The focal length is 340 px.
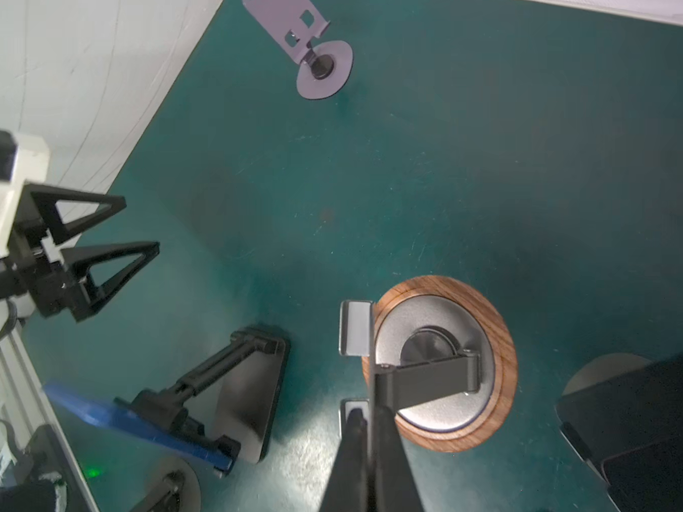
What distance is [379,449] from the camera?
0.078 meters

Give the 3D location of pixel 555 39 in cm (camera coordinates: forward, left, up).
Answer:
(31.7, -21.6, 20.5)

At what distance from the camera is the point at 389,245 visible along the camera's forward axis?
35.4cm

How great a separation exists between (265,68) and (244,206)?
21.5cm

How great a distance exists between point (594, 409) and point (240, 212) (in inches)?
16.37

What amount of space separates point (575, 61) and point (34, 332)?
2.754 ft

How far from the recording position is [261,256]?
430 mm

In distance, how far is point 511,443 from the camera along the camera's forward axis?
0.875ft

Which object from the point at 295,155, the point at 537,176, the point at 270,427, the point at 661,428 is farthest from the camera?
the point at 295,155

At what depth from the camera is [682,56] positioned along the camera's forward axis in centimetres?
26.2

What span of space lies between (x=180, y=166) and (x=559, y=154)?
1.711 feet

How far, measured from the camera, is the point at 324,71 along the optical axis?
0.447m

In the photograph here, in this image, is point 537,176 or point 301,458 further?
point 301,458

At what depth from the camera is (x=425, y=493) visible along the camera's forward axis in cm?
28.7

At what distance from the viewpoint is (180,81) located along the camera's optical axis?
61.4cm

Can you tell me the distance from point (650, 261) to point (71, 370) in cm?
70.9

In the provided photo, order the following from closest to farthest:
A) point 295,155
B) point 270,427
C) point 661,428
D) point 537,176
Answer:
point 661,428 < point 537,176 < point 270,427 < point 295,155

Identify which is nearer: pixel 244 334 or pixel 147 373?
pixel 244 334

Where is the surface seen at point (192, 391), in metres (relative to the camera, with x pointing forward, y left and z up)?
(0.310, 0.126, -0.108)

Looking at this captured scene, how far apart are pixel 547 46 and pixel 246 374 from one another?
0.450 metres

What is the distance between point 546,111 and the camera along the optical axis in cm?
30.8

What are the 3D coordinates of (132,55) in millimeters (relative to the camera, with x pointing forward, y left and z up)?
(562, 337, 306)

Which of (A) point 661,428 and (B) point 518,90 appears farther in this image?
(B) point 518,90
